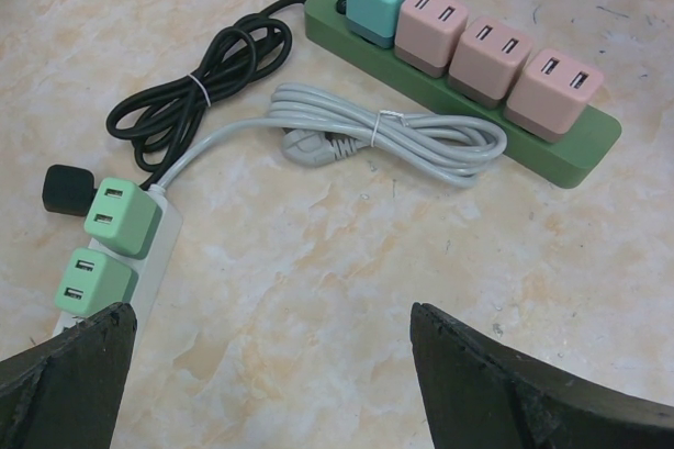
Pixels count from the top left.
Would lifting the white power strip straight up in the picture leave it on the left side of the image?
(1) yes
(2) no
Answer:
(1) yes
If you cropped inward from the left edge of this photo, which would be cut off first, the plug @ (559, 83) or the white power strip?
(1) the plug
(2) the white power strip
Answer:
(2) the white power strip
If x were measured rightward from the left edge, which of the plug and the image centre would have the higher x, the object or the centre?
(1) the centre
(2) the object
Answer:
(2) the object
